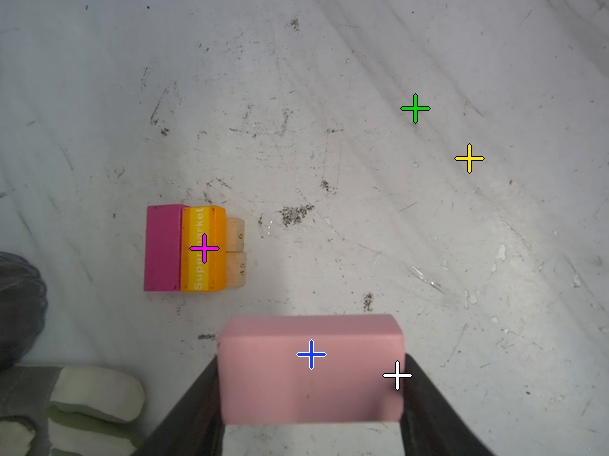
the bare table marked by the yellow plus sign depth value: 18 centimetres
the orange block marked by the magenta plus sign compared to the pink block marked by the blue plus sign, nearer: the pink block
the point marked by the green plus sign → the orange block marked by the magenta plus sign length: 19 centimetres
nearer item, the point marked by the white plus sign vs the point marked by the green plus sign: the point marked by the white plus sign
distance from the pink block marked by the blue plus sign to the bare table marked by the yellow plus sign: 18 centimetres
